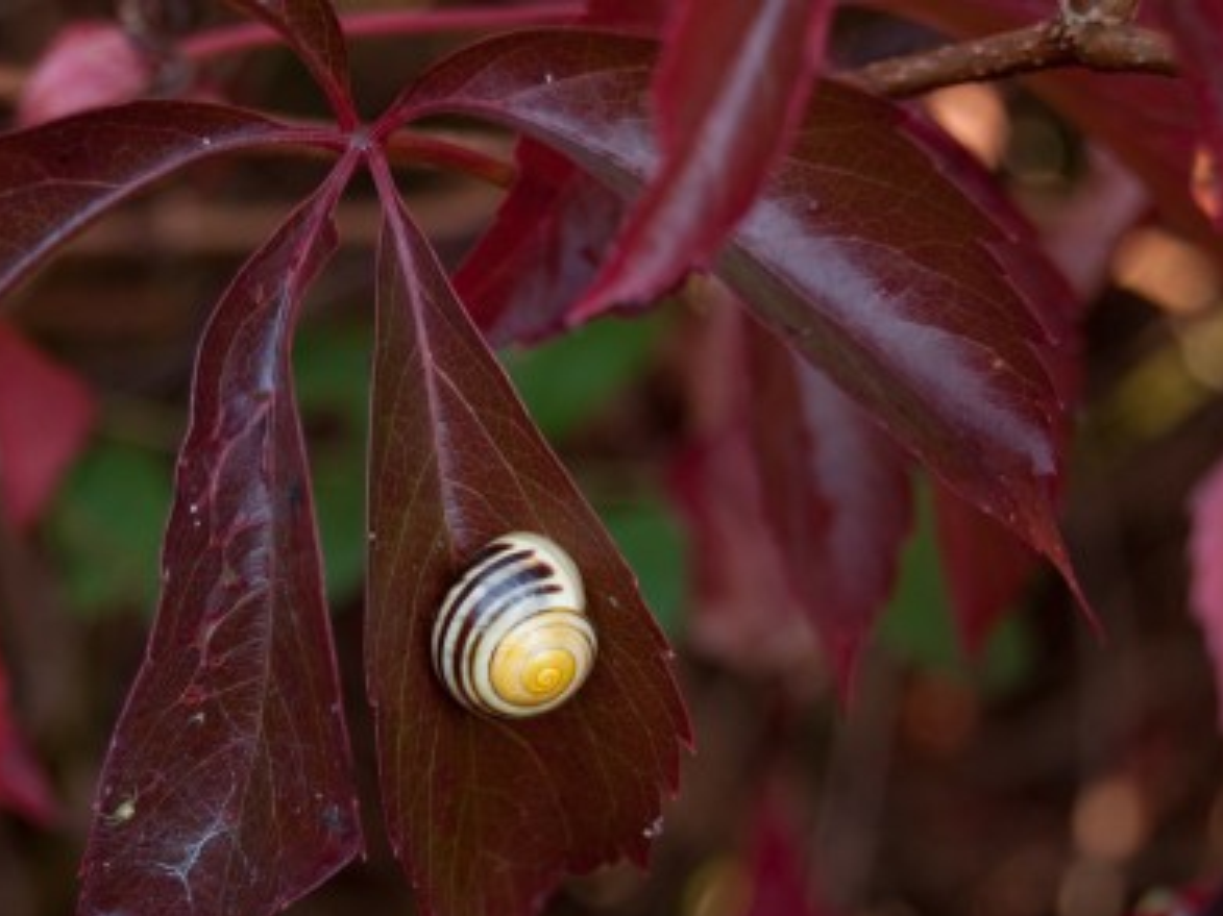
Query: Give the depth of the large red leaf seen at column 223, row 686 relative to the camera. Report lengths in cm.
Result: 35.8
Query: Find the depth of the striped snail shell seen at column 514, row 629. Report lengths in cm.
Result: 34.6
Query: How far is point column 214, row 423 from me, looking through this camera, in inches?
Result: 14.0
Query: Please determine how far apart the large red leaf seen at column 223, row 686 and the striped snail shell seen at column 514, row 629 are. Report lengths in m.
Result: 0.035
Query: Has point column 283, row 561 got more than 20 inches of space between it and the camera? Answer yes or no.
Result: No
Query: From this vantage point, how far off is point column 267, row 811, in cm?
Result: 36.1
